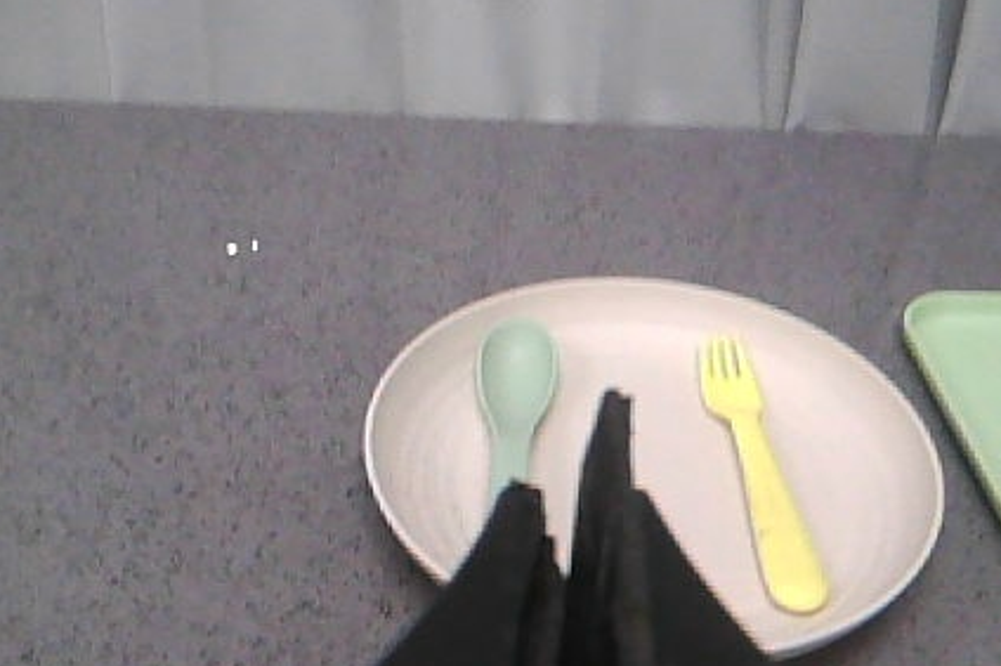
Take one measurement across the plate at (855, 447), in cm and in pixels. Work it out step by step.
Physical size ≈ 22.3 cm
Opposite edges: (376, 389), (941, 516)
Apparent size = √((941 − 376)² + (516 − 389)²) = 579 px
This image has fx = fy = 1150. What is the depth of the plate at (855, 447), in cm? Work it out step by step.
Distance = focal length × physical size ÷ apparent size = 1150 × 22.3 ÷ 579 = 44.3 cm
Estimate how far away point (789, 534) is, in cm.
43.8
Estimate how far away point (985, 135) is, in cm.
80.7
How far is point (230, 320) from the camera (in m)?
0.550
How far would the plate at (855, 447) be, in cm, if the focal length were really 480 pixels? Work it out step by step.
Distance = focal length × physical size ÷ apparent size = 480 × 22.3 ÷ 579 = 18.5 cm
